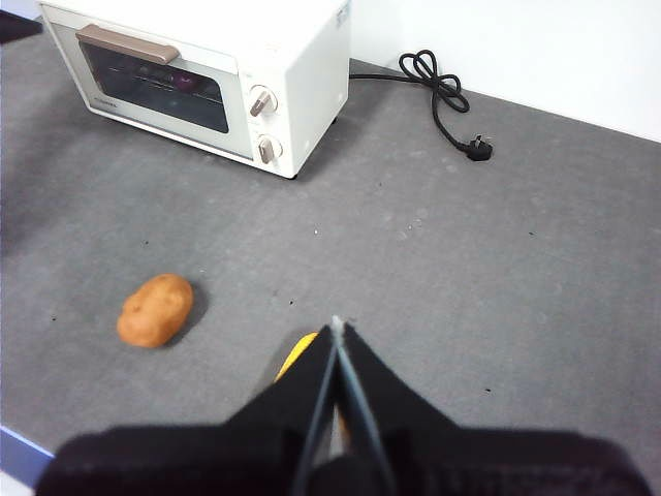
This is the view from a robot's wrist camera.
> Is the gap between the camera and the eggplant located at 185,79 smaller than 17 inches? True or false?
false
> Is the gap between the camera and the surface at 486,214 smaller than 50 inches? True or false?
true
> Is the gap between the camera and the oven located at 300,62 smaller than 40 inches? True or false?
true
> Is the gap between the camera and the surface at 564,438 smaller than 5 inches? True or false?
true
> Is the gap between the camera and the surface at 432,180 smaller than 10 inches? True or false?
false
